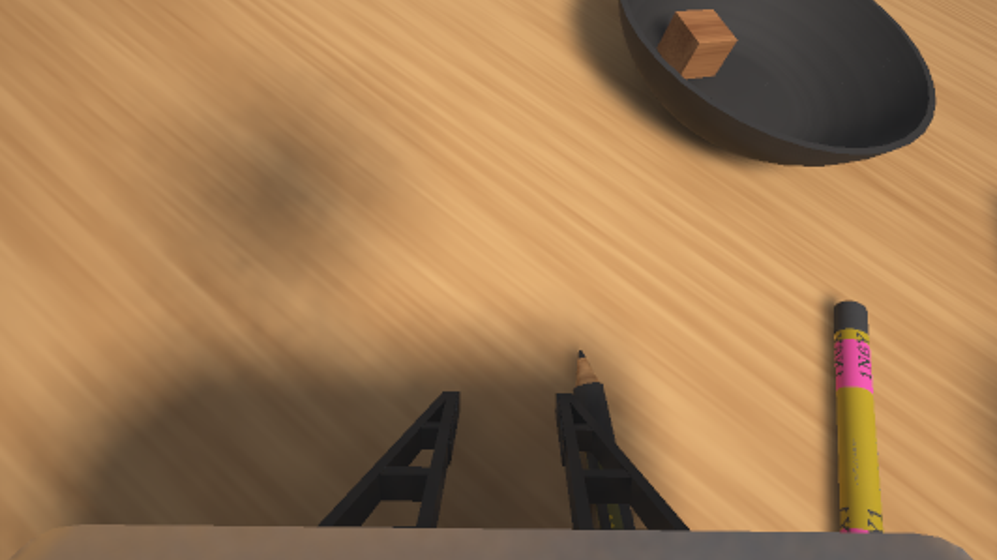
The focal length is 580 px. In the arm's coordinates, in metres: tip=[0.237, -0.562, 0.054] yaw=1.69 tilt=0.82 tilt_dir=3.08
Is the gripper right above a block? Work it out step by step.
Block: pixel (696, 44)
Spot straight below the gripper: (501, 410)
Offset right in the picture ~ 0.075 m
Offset up in the picture ~ 0.153 m
Picture right, in the arm's axes = (cos(yaw), sin(yaw)) = (cos(1.69), sin(1.69)) = (-0.119, 0.993)
Picture up, in the arm's axes = (-sin(yaw), cos(yaw)) = (-0.993, -0.119)
Move = offset right * picture right + offset up * picture up = 0.075 * (-0.119, 0.993) + 0.153 * (-0.993, -0.119) = (-0.161, 0.056) m
New position = tip + move = (0.237, -0.562) + (-0.161, 0.056) = (0.076, -0.506) m
Distance to move = sqrt((-0.161)**2 + 0.056**2) = 0.170 m
Lined up (within 0.02 m)? 0.170 >= 0.02, so no
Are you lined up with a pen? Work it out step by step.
Pen: pixel (855, 422)
Spot straight below the gripper: (501, 410)
Offset right in the picture ~ 0.110 m
Offset up in the picture ~ 0.002 m
Picture right, in the arm's axes = (cos(yaw), sin(yaw)) = (cos(1.69), sin(1.69)) = (-0.119, 0.993)
Picture up, in the arm's axes = (-sin(yaw), cos(yaw)) = (-0.993, -0.119)
Move = offset right * picture right + offset up * picture up = 0.110 * (-0.119, 0.993) + 0.002 * (-0.993, -0.119) = (-0.015, 0.109) m
New position = tip + move = (0.237, -0.562) + (-0.015, 0.109) = (0.222, -0.453) m
Distance to move = sqrt((-0.015)**2 + 0.109**2) = 0.110 m
Lined up (within 0.02 m)? 0.110 >= 0.02, so no
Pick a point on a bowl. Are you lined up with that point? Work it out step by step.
Bowl: pixel (784, 53)
Spot straight below the gripper: (501, 410)
Offset right in the picture ~ 0.137 m
Offset up in the picture ~ 0.184 m
Picture right, in the arm's axes = (cos(yaw), sin(yaw)) = (cos(1.69), sin(1.69)) = (-0.119, 0.993)
Picture up, in the arm's axes = (-sin(yaw), cos(yaw)) = (-0.993, -0.119)
Move = offset right * picture right + offset up * picture up = 0.137 * (-0.119, 0.993) + 0.184 * (-0.993, -0.119) = (-0.199, 0.114) m
New position = tip + move = (0.237, -0.562) + (-0.199, 0.114) = (0.038, -0.448) m
Distance to move = sqrt((-0.199)**2 + 0.114**2) = 0.229 m
Lined up (within 0.02 m)? 0.229 >= 0.02, so no
